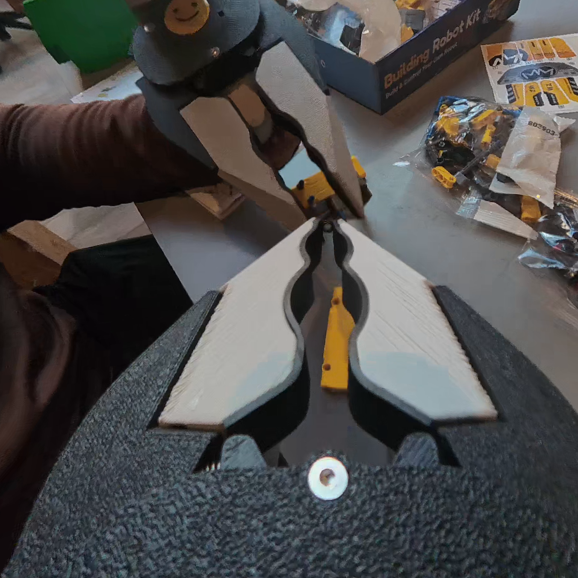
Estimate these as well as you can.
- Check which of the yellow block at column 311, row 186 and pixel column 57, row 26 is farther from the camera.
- pixel column 57, row 26
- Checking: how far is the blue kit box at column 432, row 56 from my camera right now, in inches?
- ~12.4 in
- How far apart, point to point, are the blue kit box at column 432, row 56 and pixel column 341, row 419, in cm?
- ~35.3 cm
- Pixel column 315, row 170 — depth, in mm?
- ~327 mm
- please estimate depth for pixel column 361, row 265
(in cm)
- ~10.4 cm
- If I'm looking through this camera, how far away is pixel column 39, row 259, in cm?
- ~99.4 cm
